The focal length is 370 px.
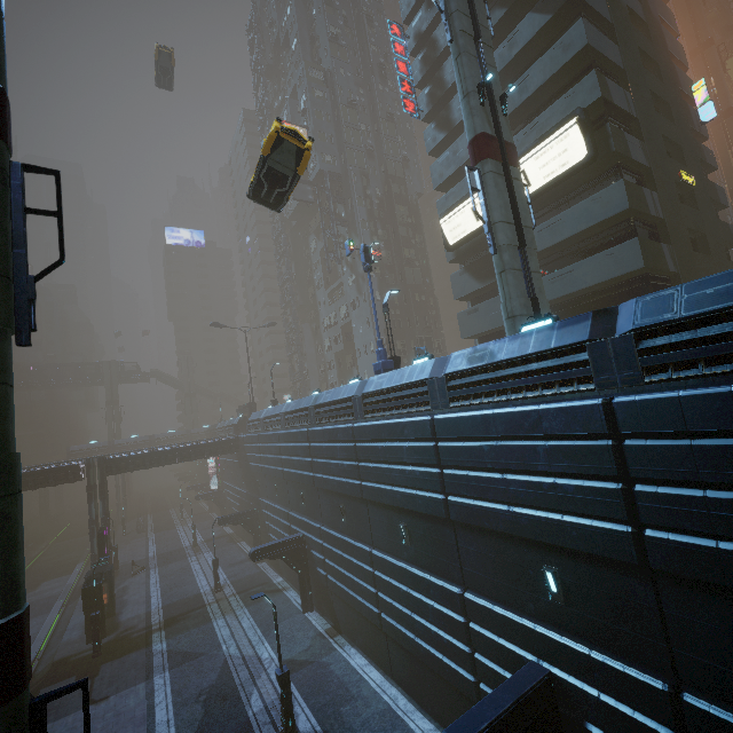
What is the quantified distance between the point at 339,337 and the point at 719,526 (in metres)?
44.5

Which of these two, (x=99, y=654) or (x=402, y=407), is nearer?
(x=402, y=407)

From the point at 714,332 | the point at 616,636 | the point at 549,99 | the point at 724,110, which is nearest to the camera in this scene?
the point at 714,332

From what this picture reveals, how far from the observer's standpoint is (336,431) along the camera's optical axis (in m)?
19.8

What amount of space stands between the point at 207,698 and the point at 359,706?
7.71m

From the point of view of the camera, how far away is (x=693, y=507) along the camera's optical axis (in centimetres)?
701

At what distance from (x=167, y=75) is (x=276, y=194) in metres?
33.1

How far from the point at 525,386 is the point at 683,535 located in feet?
15.2

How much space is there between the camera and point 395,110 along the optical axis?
53.1 m

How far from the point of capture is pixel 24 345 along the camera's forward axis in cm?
630

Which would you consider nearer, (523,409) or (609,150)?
(523,409)

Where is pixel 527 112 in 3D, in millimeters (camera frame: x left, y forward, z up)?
(-10009, 22797, 15780)

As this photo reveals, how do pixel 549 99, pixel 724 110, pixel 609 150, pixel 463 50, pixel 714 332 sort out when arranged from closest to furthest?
1. pixel 714 332
2. pixel 463 50
3. pixel 609 150
4. pixel 549 99
5. pixel 724 110

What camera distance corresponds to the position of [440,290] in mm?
77250

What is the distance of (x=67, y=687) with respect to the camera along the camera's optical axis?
19.1 ft

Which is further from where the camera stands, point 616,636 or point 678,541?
point 616,636

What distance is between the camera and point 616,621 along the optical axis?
8.52 m

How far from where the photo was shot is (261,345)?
262ft

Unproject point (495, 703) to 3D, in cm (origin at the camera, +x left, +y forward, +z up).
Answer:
(-316, 898, -826)

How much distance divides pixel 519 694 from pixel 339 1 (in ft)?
230

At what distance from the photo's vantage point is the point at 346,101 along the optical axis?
46438 millimetres

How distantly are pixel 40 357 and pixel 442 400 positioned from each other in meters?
94.9

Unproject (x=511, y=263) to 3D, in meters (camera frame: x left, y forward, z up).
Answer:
(-5.31, 13.44, 3.76)
